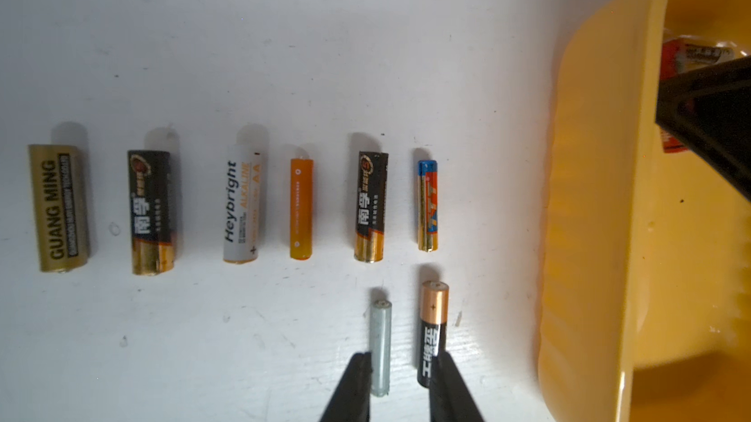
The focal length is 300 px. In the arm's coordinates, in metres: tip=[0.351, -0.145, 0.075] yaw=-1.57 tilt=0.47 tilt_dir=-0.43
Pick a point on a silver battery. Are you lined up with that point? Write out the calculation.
Silver battery: at (379, 330)
Spot straight below the gripper: (379, 292)
Offset right in the image ≈ -0.001 m
Offset up in the image ≈ -0.015 m
Image right, in the arm's axes = (cos(yaw), sin(yaw)) = (cos(-1.57), sin(-1.57)) = (0.001, -1.000)
Image up, in the arm's axes = (-sin(yaw), cos(yaw)) = (1.000, 0.001)
Move = offset right · image right + offset up · image up = -0.001 · (0.001, -1.000) + (-0.015) · (1.000, 0.001) = (-0.015, 0.001) m
New position = tip + move = (0.351, -0.145) + (-0.015, 0.001) = (0.336, -0.144) m
Distance to move = √((-0.015)² + 0.001²) = 0.015 m
Lined up (within 0.02 m)? 0.015 < 0.02, so yes
